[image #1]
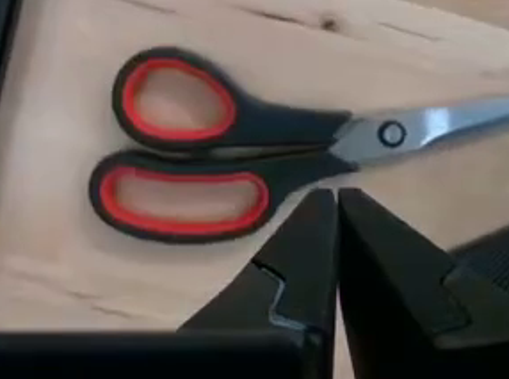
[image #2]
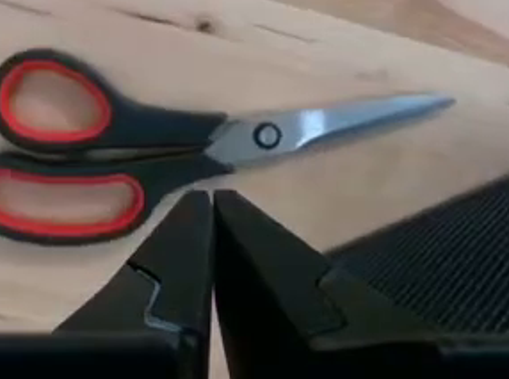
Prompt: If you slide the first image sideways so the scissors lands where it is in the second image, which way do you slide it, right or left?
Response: left

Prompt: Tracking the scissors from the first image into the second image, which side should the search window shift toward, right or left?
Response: left

